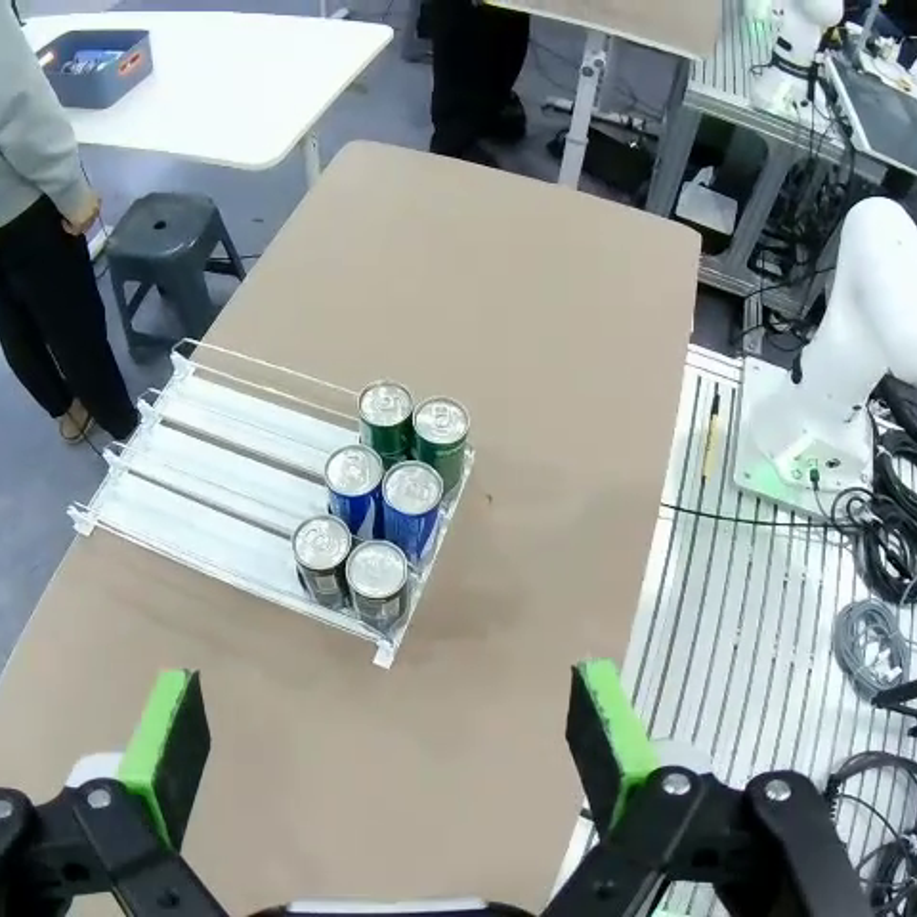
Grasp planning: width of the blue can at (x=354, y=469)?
about 1.7in
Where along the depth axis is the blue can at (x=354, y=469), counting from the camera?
about 23.4in
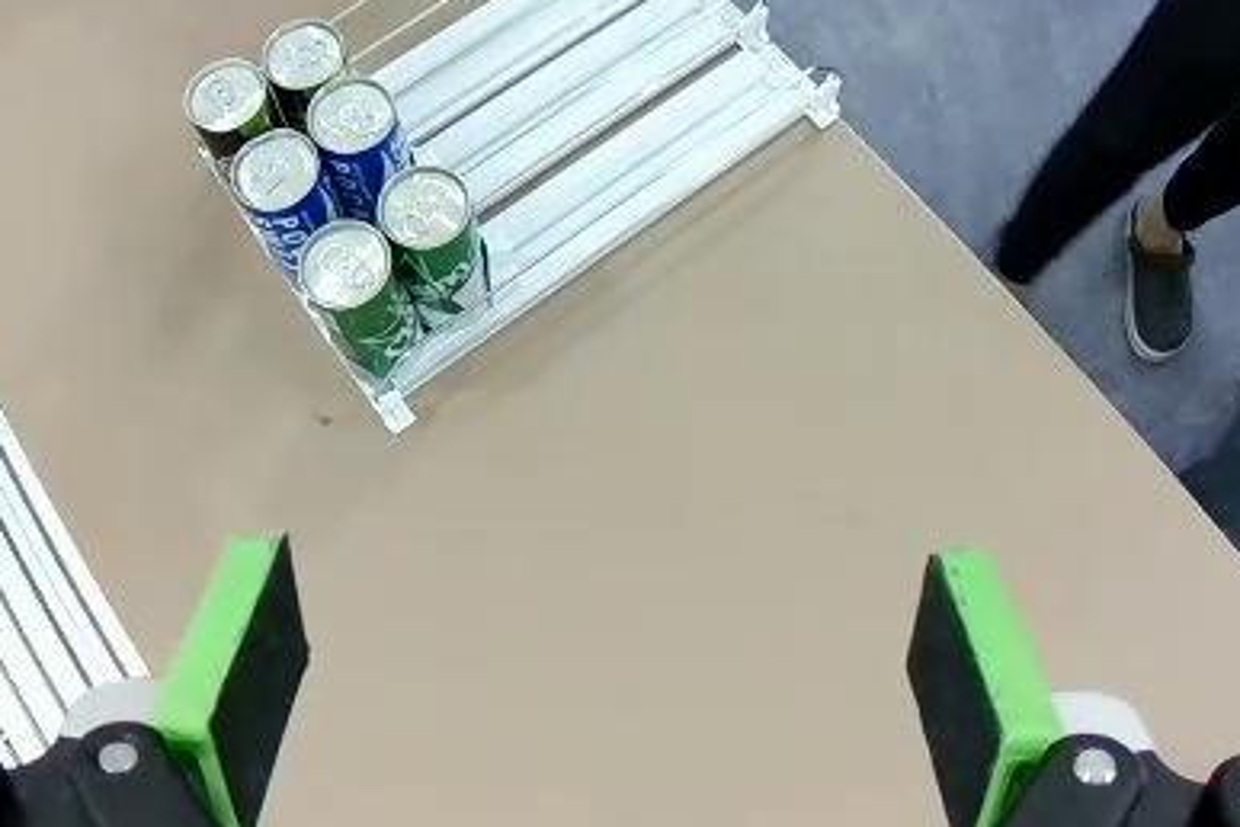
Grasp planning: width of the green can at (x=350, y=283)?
about 1.8in
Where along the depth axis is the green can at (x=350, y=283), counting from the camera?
about 23.8in
